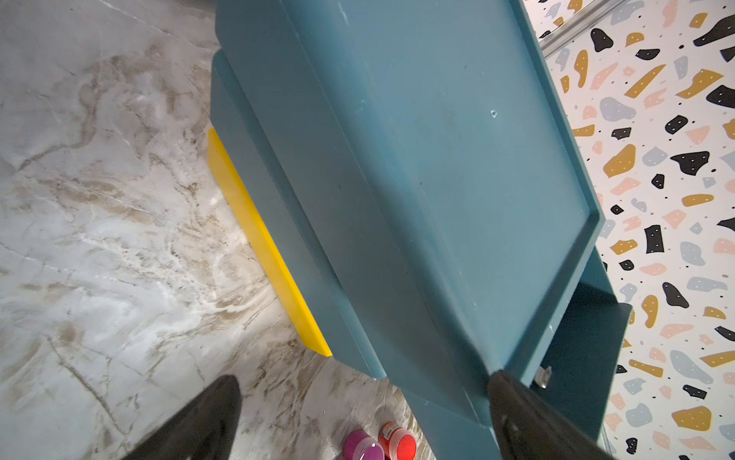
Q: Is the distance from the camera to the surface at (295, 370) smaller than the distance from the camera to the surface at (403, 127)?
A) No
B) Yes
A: A
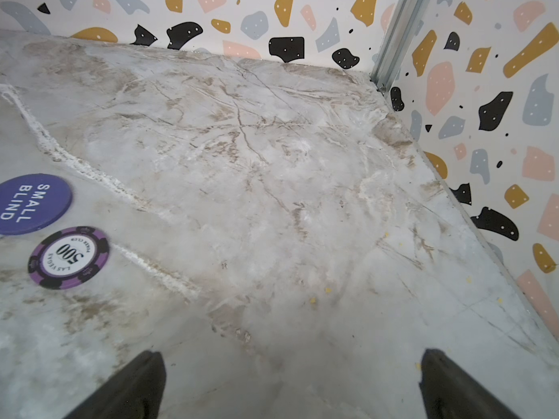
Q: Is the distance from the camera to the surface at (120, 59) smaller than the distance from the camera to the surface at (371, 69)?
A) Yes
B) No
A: A
